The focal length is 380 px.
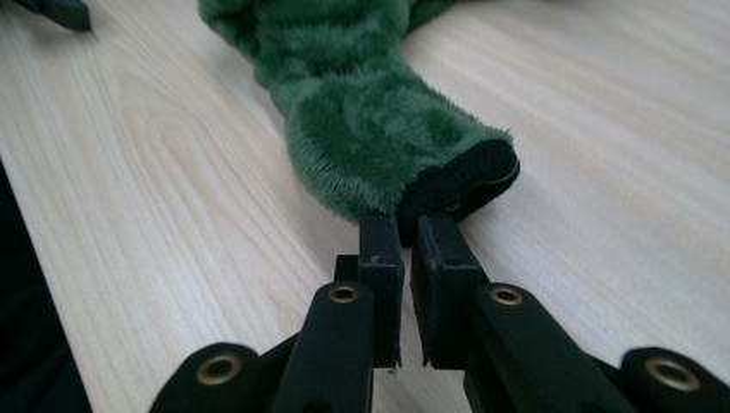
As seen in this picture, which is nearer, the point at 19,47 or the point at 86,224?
the point at 86,224

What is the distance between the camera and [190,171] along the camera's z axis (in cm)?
16.2

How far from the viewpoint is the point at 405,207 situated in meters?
0.09

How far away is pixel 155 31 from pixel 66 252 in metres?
0.13

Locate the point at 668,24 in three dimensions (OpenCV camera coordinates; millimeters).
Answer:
(129, -77, 158)

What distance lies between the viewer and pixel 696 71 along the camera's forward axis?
0.15 meters

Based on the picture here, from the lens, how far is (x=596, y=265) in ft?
0.39

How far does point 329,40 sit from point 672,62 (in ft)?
0.45

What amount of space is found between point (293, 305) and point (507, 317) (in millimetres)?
85

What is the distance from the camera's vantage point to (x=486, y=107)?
153 millimetres

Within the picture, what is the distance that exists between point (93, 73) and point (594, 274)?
0.841 feet

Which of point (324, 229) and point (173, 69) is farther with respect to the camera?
point (173, 69)

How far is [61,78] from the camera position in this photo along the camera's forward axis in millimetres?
207

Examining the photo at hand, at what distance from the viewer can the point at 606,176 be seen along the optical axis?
132 mm

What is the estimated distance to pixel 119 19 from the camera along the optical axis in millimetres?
223

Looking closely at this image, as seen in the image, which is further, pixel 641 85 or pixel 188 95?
pixel 188 95

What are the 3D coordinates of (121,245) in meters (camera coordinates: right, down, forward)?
(-0.099, 0.016, 0.152)
